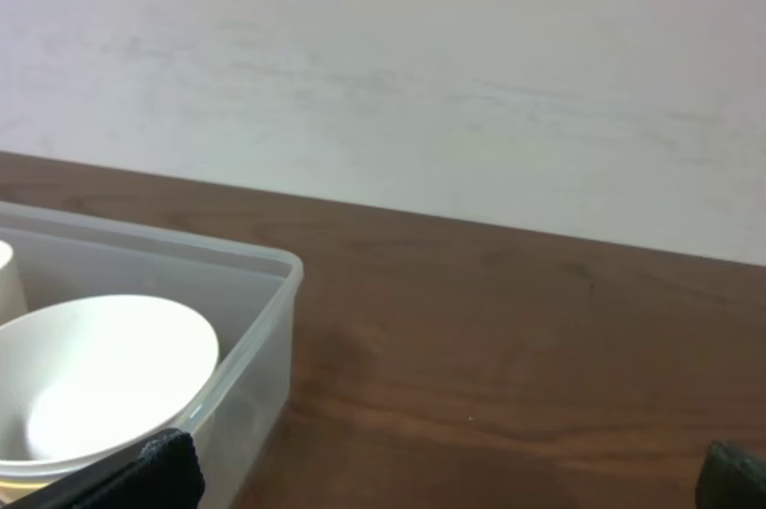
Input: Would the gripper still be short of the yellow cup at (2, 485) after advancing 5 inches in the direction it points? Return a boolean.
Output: False
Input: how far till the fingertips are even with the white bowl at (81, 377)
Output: ~6.1 inches
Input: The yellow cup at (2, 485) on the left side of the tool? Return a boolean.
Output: True
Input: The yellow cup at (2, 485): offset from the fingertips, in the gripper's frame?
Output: Left by 6.9 inches; down by 3.4 inches; forward by 3.2 inches
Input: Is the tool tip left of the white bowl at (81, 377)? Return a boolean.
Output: False
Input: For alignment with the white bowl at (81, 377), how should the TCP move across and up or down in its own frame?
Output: Left by 7.5 inches; down by 3.4 inches
